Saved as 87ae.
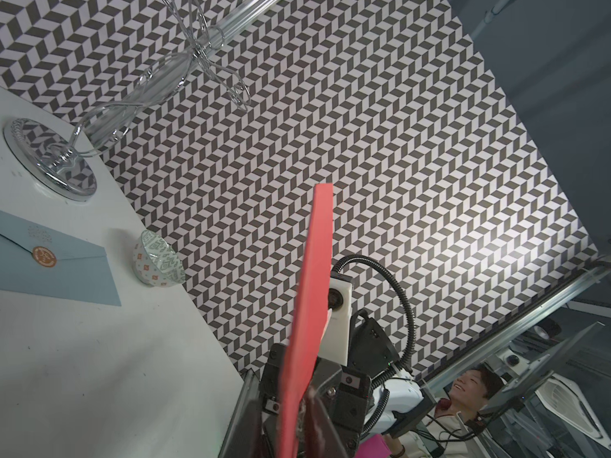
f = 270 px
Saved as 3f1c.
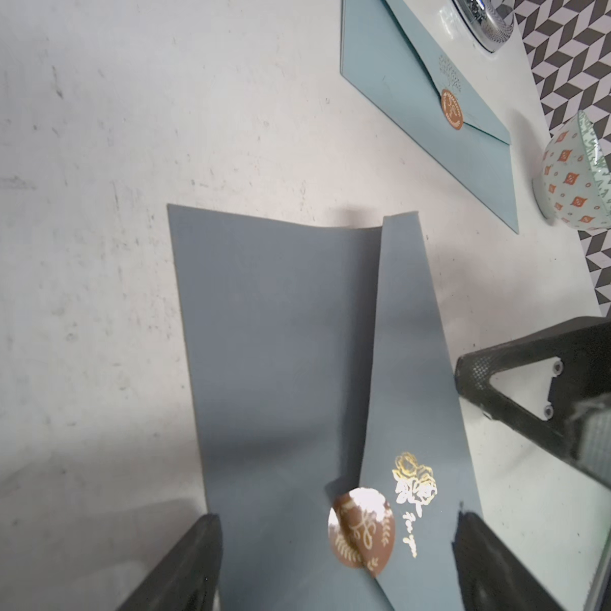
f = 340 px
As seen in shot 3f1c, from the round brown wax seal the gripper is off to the left.
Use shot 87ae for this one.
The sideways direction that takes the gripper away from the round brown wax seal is right.
